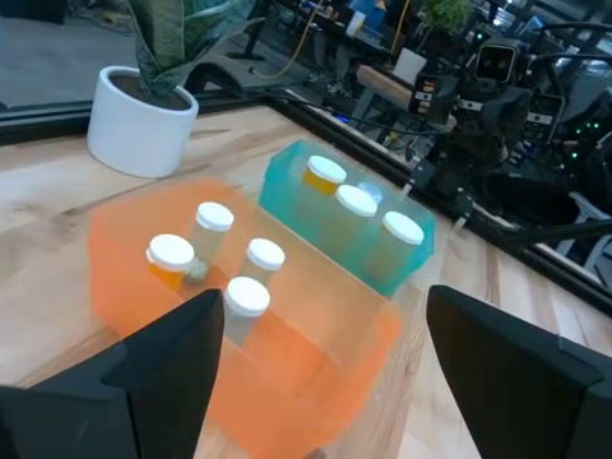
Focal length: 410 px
> the depth at point 260,88?
(A) 36.7 centimeters
(B) 76.6 centimeters
(B) 76.6 centimeters
> I'm wondering how far point 427,360 is from point 538,253.
(A) 21.6 centimeters
(B) 47.3 centimeters
(C) 103.6 centimeters
(D) 9.9 centimeters
(B) 47.3 centimeters
> Distance between point 260,88 and point 360,272 please
(A) 25.3 centimeters
(B) 13.4 centimeters
(C) 47.9 centimeters
(D) 90.8 centimeters
(C) 47.9 centimeters
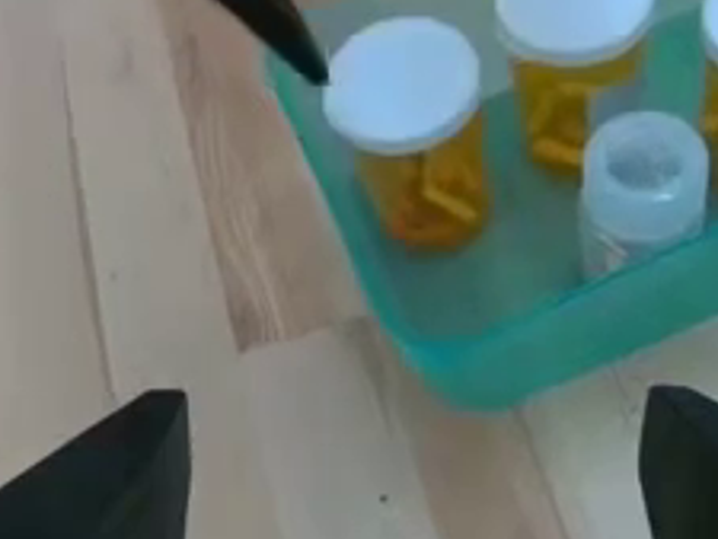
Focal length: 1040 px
> the depth at point 288,81?
(A) 30.8 centimeters
(B) 64.7 centimeters
(C) 14.7 centimeters
(A) 30.8 centimeters
> I'm wondering how far point 531,451 is from point 288,81.
(A) 6.4 centimeters
(B) 26.5 centimeters
(C) 13.0 centimeters
(D) 53.8 centimeters
(C) 13.0 centimeters
> Distance between point 512,511 and point 46,266 please
(A) 4.4 centimeters
(B) 9.1 centimeters
(C) 18.8 centimeters
(C) 18.8 centimeters
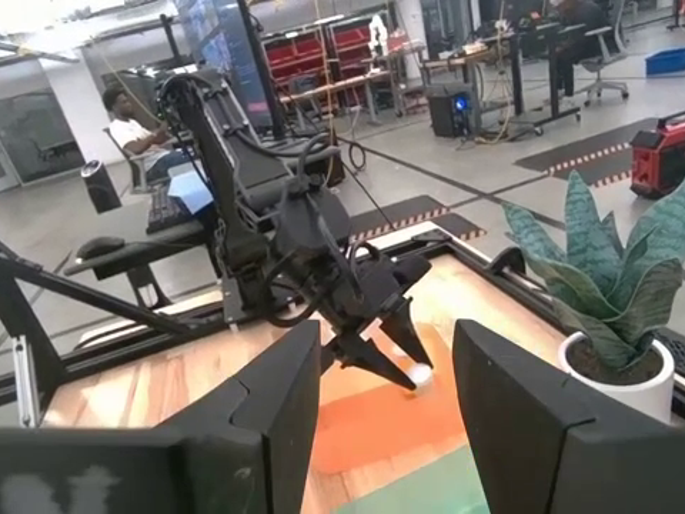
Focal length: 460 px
> the depth at point 585,69?
(A) 332.3 centimeters
(B) 184.8 centimeters
(C) 102.8 centimeters
(D) 597.5 centimeters
(D) 597.5 centimeters
> I'm wondering how far point 280,50 is from point 642,120.
(A) 399.2 centimeters
(B) 800.6 centimeters
(C) 3220.0 centimeters
(D) 1605.6 centimeters
(A) 399.2 centimeters
> Distance between point 544,447 and point 602,354 please
(A) 72.4 centimeters
(B) 42.8 centimeters
(B) 42.8 centimeters
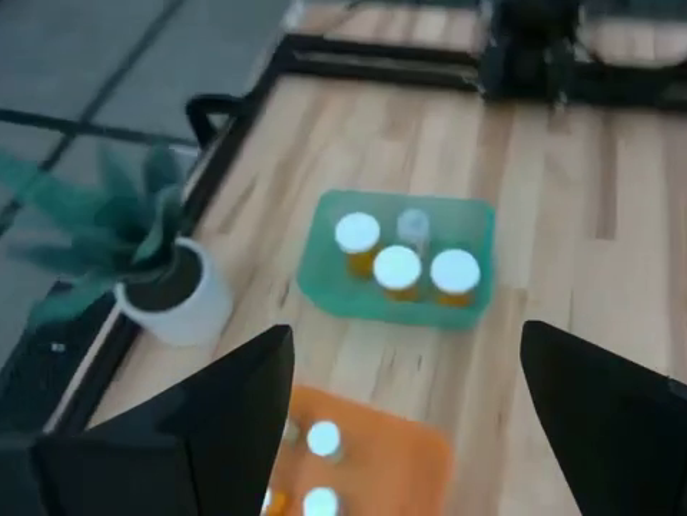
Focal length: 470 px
> the depth at point 550,280?
(A) 205.3 centimeters
(B) 48.7 centimeters
(C) 100.0 centimeters
(B) 48.7 centimeters
> I'm wondering how far point 493,304 is from point 119,113.
(A) 205.0 centimeters
(B) 112.1 centimeters
(A) 205.0 centimeters
> Distance between point 484,212 and point 550,280 please
(A) 5.5 centimeters
(B) 10.5 centimeters
(B) 10.5 centimeters
